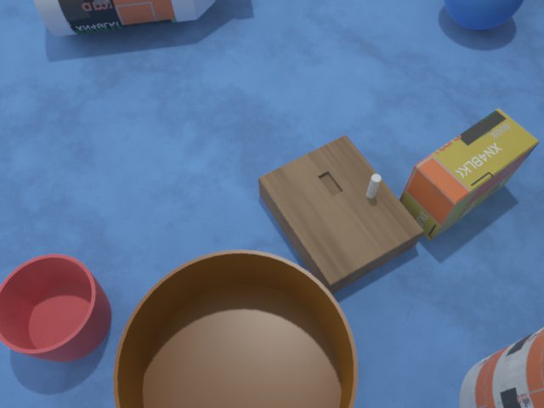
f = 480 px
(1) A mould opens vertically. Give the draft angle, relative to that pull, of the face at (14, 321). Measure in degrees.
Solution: approximately 4°
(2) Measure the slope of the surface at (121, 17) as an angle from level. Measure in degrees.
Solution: approximately 77°
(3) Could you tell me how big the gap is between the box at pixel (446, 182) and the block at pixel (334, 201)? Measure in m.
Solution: approximately 0.006 m
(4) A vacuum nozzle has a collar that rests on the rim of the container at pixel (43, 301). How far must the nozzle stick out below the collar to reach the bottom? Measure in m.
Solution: approximately 0.031 m
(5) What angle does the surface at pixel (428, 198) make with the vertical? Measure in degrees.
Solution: approximately 0°
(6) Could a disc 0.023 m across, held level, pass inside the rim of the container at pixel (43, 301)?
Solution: yep
